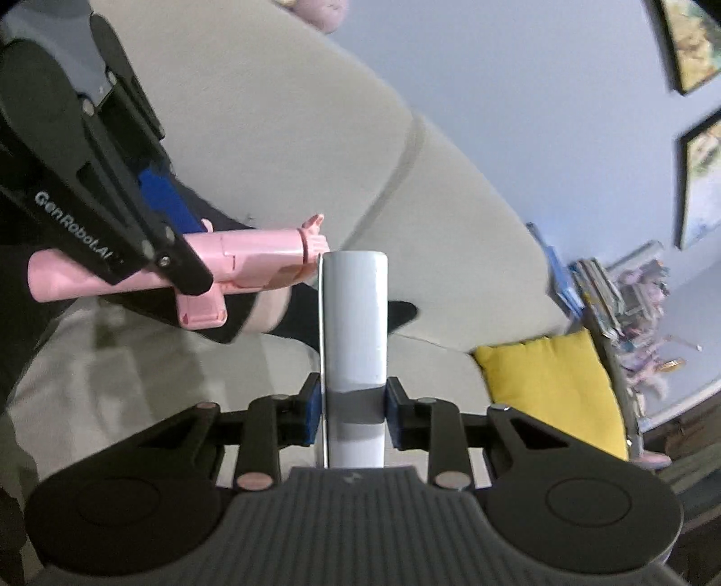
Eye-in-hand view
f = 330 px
Can you see whether point (626, 303) or point (418, 279) is farther from the camera? point (626, 303)
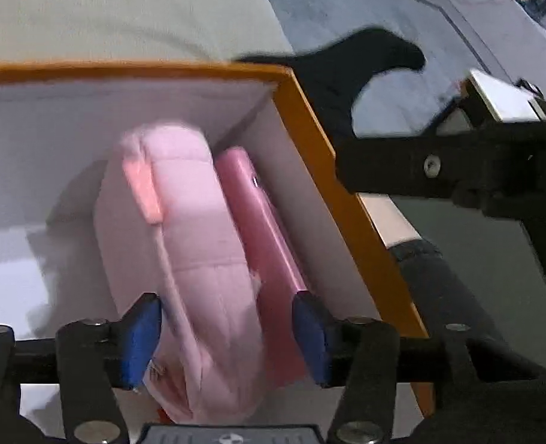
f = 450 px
Can you see whether point (139, 271) or point (84, 16) is farther from the camera? point (84, 16)
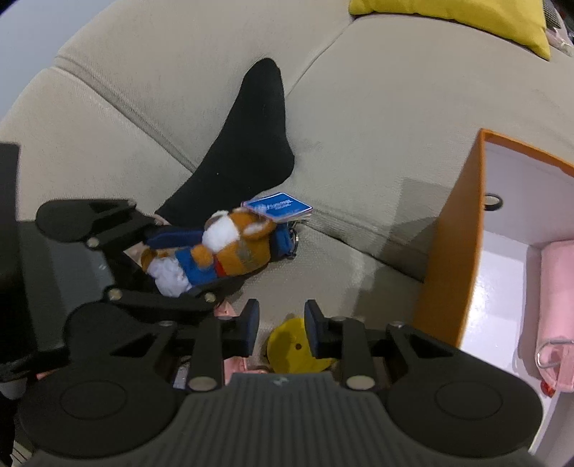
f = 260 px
Can you see whether point (306, 82) or point (83, 295) is farther from the camera? point (306, 82)
